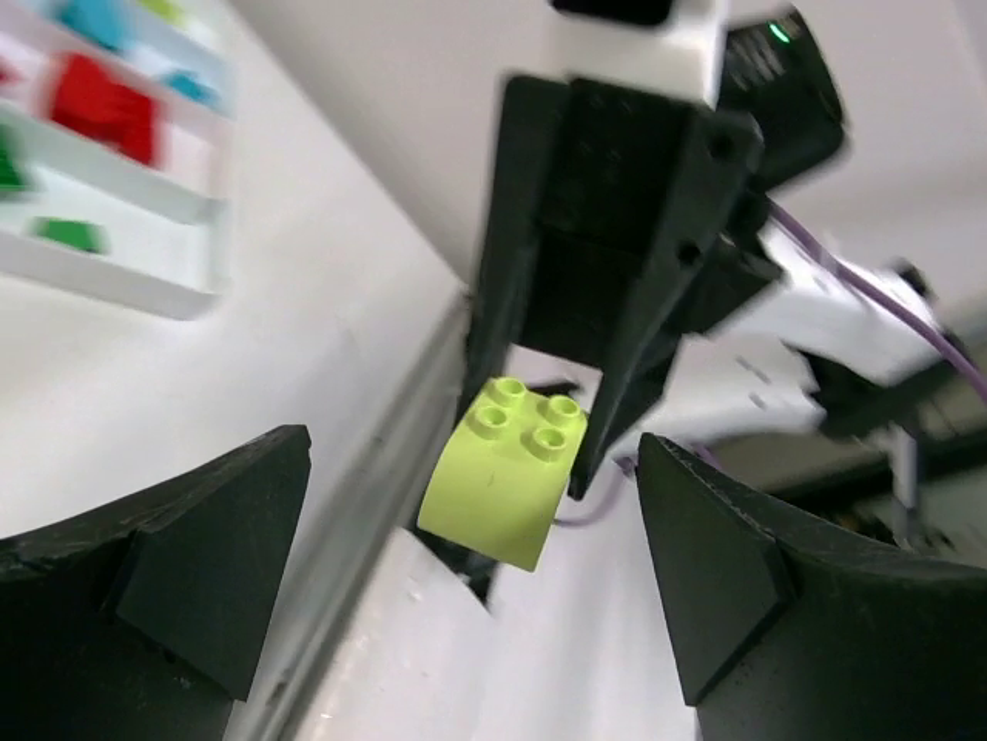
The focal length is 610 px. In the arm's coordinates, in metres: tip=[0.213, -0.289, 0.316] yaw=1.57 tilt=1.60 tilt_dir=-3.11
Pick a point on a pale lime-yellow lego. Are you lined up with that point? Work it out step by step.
Pale lime-yellow lego: pixel (505, 463)
Going straight down, the gripper lands at: (48, 675)
Gap right in the picture ≈ 0.013 m
Gap up in the picture ≈ 0.000 m
Picture right, in the arm's axes = (cos(yaw), sin(yaw)) = (cos(1.57), sin(1.57)) = (0.001, 1.000)
Picture up, in the arm's axes = (-sin(yaw), cos(yaw)) = (-1.000, 0.001)
Move = gap right × picture right + gap up × picture up = 0.013 × (0.001, 1.000) + 0.000 × (-1.000, 0.001) = (0.000, 0.013) m
New position = tip + move = (0.213, -0.289) + (0.000, 0.013) = (0.213, -0.276) m
Length of the move = √(0.000² + 0.013²) = 0.013 m
Lined up (within 0.02 m)? 0.013 < 0.02, so yes
